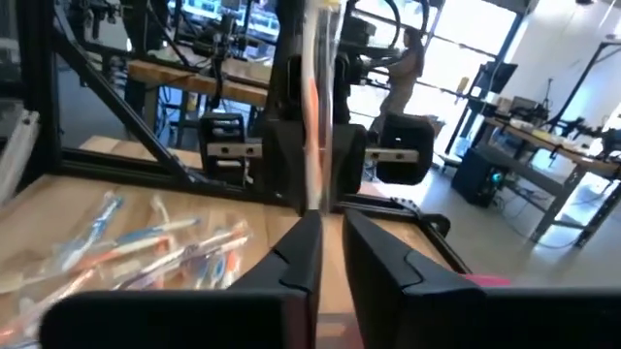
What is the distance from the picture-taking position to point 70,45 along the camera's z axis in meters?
0.461

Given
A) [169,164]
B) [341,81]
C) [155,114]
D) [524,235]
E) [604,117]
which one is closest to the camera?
[341,81]

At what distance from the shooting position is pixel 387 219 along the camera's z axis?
27.37 inches

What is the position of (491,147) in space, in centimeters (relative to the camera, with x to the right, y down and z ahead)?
(199.0, -26.3, 343.3)

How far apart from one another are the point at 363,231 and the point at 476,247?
2816mm

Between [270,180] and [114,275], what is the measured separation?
0.245 meters

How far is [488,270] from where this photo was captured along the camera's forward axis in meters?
2.235

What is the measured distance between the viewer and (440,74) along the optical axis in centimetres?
404.3

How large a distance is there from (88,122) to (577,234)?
3.890 metres

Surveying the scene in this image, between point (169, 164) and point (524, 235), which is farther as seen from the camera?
point (524, 235)

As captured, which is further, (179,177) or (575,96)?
(575,96)

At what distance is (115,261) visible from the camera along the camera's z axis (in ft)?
1.244

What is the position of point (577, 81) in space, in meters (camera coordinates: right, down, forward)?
(2.979, -0.998, 3.468)

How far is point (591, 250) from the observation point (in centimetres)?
301.4

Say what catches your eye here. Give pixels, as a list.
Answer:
- held toothbrush (312, 107)

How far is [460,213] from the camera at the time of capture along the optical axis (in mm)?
3021

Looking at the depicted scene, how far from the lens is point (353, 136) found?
0.760 feet

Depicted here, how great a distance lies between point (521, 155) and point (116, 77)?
3611 millimetres
